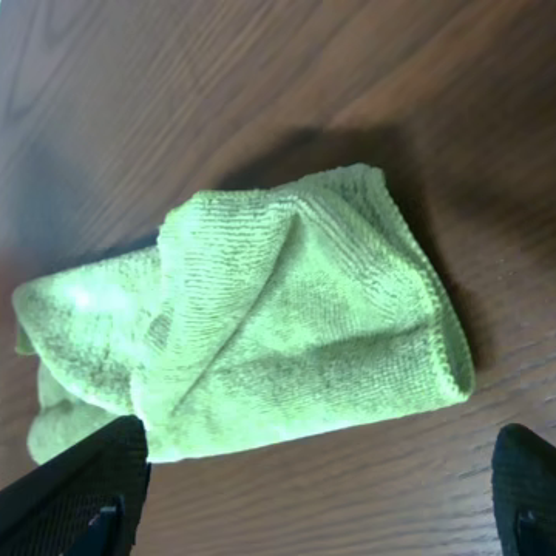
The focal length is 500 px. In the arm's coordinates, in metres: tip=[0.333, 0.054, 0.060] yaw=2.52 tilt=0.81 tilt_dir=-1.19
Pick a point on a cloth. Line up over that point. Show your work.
Cloth: pixel (263, 332)
Spot straight below the gripper: (463, 395)
Gap right in the picture ≈ -0.083 m
Gap up in the picture ≈ 0.009 m
Picture right, in the arm's axes = (cos(yaw), sin(yaw)) = (cos(2.52), sin(2.52)) = (-0.813, 0.582)
Picture up, in the arm's axes = (-sin(yaw), cos(yaw)) = (-0.582, -0.813)
Move = gap right × picture right + gap up × picture up = -0.083 × (-0.813, 0.582) + 0.009 × (-0.582, -0.813) = (0.062, -0.056) m
Target = tip + move = (0.333, 0.054) + (0.062, -0.056) = (0.395, -0.002) m
Distance to move = √(0.062² + (-0.056)²) = 0.084 m
Already lined up (within 0.02 m)? 0.084 ≥ 0.02, so no
